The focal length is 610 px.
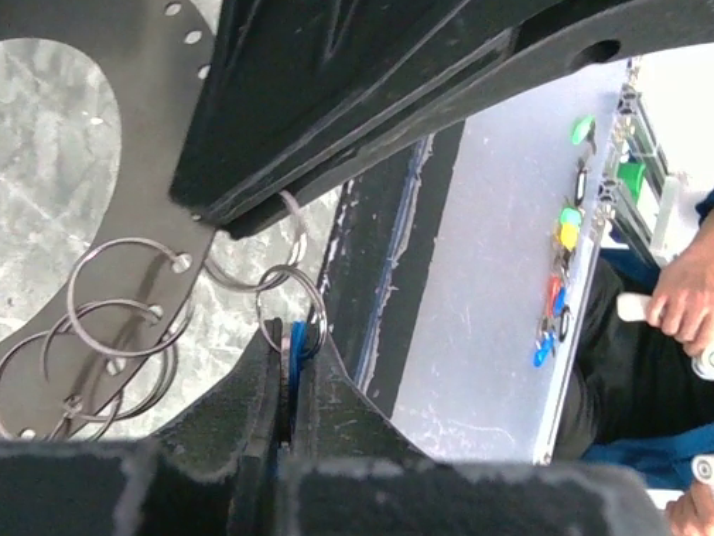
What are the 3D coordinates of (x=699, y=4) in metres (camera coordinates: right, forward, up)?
(0.057, 0.104, 0.044)

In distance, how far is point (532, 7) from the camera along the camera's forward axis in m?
0.097

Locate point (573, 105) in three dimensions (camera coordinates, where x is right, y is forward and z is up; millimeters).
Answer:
(231, 666, 175)

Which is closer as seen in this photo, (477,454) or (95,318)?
(95,318)

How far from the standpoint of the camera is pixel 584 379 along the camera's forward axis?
109.0 centimetres

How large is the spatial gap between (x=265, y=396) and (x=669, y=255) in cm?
107.8

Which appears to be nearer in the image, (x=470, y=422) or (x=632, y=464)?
(x=470, y=422)

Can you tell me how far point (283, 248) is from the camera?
1.111 feet

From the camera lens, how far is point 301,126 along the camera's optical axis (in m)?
0.105

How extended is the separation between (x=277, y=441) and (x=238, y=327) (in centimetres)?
24.3

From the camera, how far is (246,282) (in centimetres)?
31.9

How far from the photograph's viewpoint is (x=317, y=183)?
0.379 feet

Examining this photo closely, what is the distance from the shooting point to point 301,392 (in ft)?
0.325

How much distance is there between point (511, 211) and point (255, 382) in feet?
1.654

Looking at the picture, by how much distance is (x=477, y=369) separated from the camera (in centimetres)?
57.6

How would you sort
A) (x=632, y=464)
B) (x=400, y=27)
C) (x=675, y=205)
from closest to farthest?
1. (x=400, y=27)
2. (x=675, y=205)
3. (x=632, y=464)

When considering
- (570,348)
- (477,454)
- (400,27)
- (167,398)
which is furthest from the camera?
(570,348)

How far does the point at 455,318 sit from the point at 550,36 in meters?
0.425

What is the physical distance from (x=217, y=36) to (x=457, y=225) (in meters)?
0.394

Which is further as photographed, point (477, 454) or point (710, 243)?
point (710, 243)

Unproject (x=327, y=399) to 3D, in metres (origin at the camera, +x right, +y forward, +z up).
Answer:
(-0.005, 0.095, -0.020)

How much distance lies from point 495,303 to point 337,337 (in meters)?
0.239

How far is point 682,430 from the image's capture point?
112.3 centimetres
